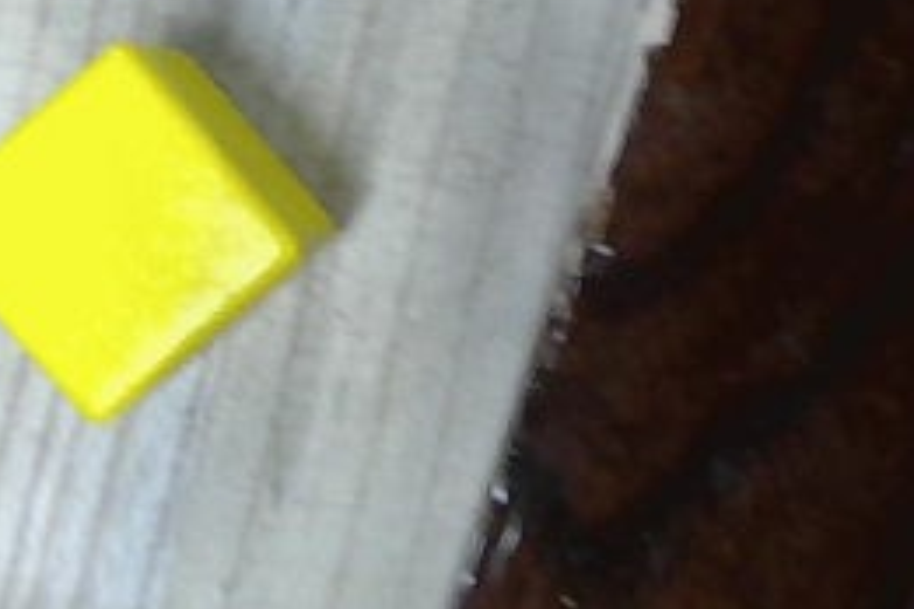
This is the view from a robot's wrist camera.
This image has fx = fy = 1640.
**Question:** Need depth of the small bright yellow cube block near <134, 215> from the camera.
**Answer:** 27.8 centimetres.

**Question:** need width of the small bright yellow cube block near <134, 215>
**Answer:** 5.4 centimetres.

